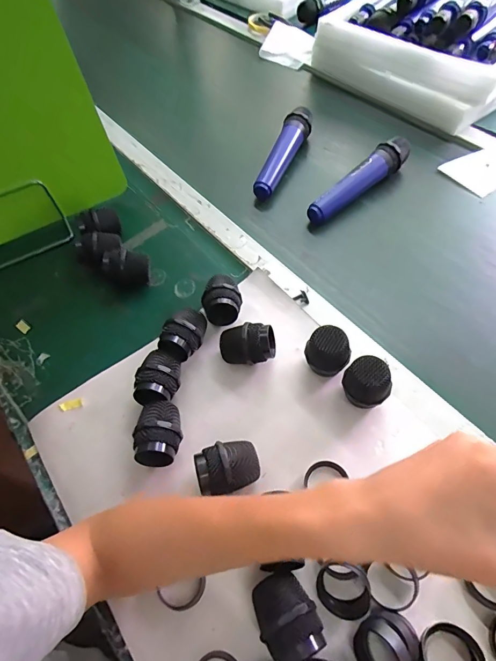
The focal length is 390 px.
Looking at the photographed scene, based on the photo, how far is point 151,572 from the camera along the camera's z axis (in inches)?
11.73

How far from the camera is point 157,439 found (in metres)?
0.379

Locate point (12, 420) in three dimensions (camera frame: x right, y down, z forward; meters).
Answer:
(-0.276, 0.106, 0.453)

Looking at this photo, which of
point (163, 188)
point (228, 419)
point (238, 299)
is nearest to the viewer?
point (228, 419)

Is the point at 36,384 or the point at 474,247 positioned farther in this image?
the point at 474,247

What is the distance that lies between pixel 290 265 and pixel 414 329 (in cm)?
18.2

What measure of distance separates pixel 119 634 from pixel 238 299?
0.349m

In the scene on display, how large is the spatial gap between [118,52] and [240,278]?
0.766 metres

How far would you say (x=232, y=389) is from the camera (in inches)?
17.47

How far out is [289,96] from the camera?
106.1cm

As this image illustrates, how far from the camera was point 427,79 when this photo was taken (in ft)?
2.234

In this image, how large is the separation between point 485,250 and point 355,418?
32.3 cm

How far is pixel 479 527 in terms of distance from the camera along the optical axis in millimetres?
199

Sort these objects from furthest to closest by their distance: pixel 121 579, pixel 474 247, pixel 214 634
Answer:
pixel 474 247 → pixel 214 634 → pixel 121 579

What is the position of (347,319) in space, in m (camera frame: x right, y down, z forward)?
(0.126, -0.014, 0.491)

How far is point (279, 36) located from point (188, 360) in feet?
2.662

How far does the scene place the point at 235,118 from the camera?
40.83 inches

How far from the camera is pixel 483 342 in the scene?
18.33 inches

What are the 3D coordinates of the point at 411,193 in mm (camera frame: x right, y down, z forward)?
(257, -214, 604)

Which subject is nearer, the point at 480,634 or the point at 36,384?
the point at 480,634

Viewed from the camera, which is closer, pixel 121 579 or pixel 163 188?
pixel 121 579

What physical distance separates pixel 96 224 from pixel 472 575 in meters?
0.544

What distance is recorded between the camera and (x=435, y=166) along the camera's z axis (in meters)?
0.630
